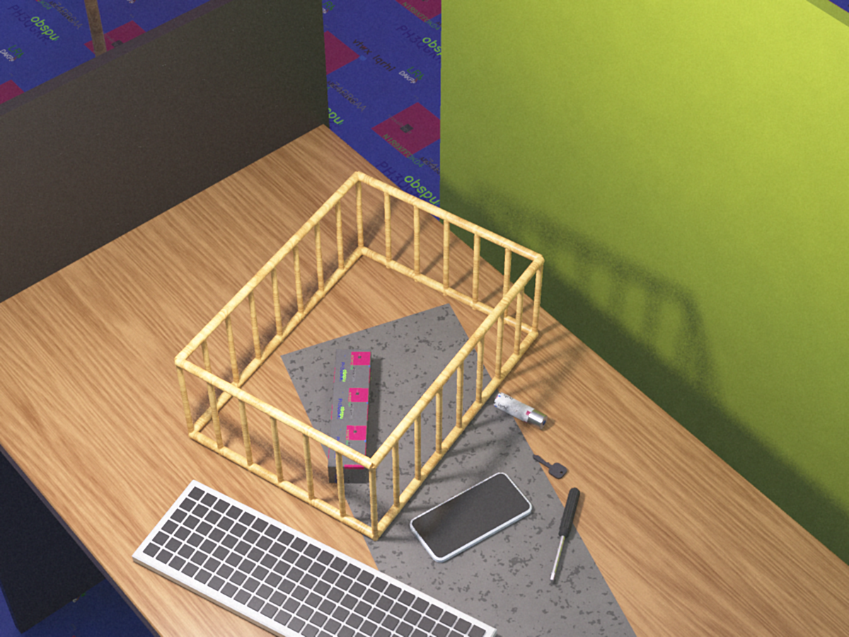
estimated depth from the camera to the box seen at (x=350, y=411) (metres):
2.06
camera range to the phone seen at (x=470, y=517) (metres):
1.99
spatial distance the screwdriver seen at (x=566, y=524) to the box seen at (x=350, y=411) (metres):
0.31
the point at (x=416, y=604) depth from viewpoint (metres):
1.90
